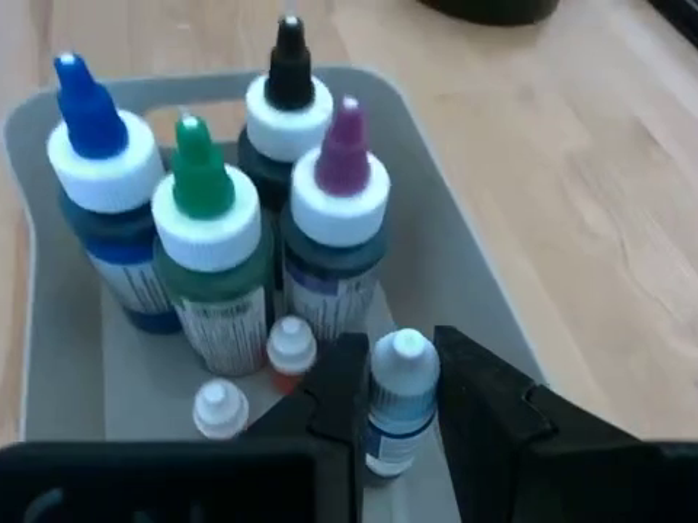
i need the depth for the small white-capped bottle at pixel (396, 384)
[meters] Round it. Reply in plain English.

From the viewpoint of this photo, the small white-capped bottle at pixel (396, 384) is 0.09 m away.

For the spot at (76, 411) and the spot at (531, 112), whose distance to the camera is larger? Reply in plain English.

Checking the spot at (76, 411) against the spot at (531, 112), the farther from the camera turns out to be the spot at (531, 112).

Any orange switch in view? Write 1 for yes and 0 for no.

0

